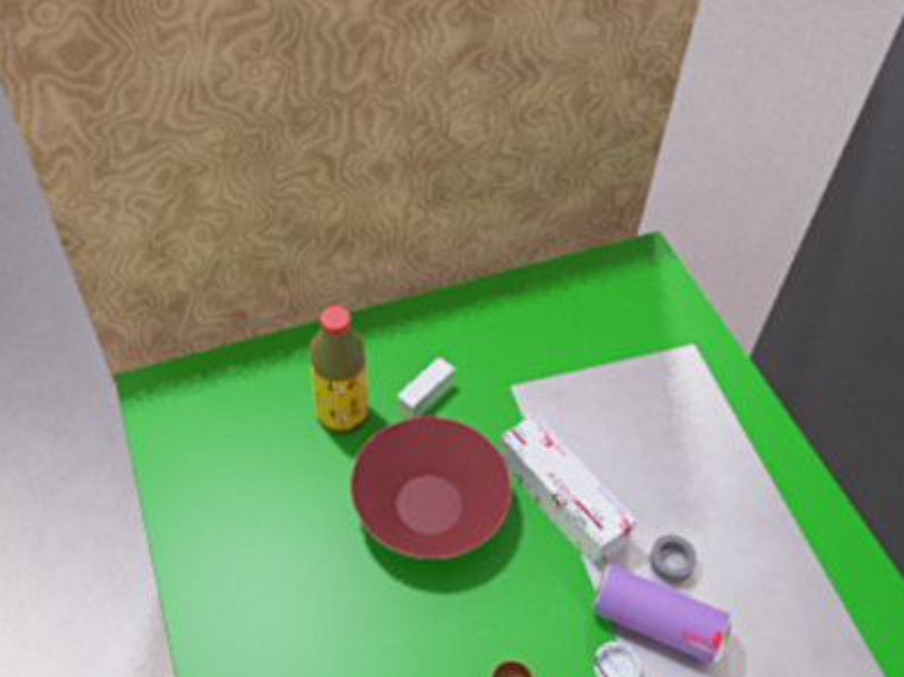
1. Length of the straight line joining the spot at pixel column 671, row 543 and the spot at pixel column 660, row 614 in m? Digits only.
0.108
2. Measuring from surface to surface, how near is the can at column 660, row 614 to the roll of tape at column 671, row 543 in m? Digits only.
0.023
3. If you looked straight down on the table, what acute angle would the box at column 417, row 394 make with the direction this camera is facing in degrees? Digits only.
37
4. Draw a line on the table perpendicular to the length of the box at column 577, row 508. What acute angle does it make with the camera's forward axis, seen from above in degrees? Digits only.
53
